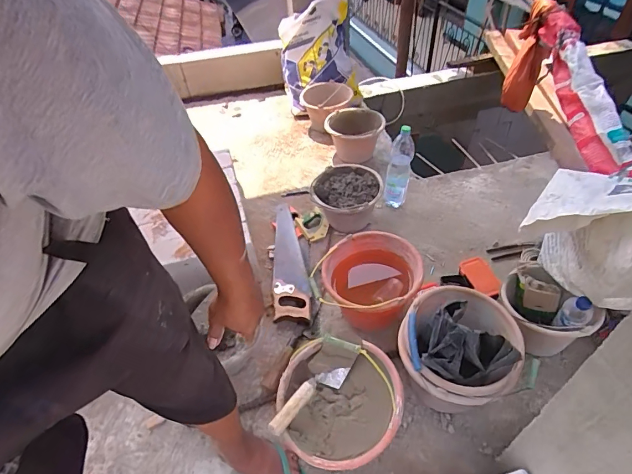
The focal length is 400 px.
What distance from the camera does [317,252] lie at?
4.733 ft

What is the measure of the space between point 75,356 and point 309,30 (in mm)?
1897

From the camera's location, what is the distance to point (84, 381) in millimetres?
507

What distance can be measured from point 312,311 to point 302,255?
0.239m

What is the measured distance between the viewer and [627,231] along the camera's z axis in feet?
2.573

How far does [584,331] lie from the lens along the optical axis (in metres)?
0.988

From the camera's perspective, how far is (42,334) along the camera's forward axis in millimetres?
481

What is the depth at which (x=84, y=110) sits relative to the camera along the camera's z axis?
0.698ft

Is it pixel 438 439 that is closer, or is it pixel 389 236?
pixel 438 439

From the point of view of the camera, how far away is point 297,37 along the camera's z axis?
6.759ft

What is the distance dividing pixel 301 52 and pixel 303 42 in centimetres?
5.0

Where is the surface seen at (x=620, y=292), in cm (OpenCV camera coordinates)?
(62.5, 11.4, 80.6)

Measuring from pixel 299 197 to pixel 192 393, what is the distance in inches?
42.56

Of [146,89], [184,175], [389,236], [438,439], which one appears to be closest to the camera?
[146,89]

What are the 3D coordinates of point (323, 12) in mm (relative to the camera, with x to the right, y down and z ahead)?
(38, -1100, 1981)

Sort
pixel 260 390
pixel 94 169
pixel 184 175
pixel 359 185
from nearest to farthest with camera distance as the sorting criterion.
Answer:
pixel 94 169, pixel 184 175, pixel 260 390, pixel 359 185

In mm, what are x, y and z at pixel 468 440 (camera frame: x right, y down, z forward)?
(385, 512, 1003)

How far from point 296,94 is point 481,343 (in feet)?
5.252

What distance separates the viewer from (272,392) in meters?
1.092

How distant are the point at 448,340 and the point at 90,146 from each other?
0.803 m

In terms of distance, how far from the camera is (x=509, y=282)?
1.171m

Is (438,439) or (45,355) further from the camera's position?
(438,439)
